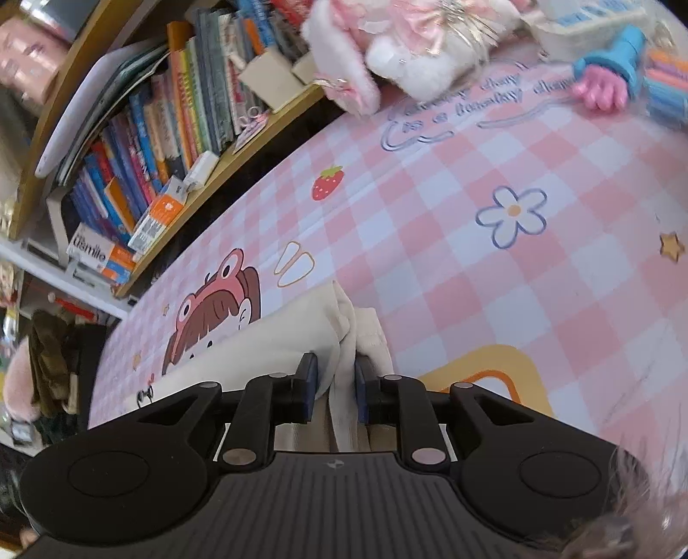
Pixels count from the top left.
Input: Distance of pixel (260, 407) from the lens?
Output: 3.0 in
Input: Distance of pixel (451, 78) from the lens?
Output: 8.5 in
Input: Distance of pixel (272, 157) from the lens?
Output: 16.4 in
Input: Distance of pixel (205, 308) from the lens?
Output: 12.9 in
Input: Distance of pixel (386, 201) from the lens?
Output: 8.8 in
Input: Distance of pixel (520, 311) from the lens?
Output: 5.2 in
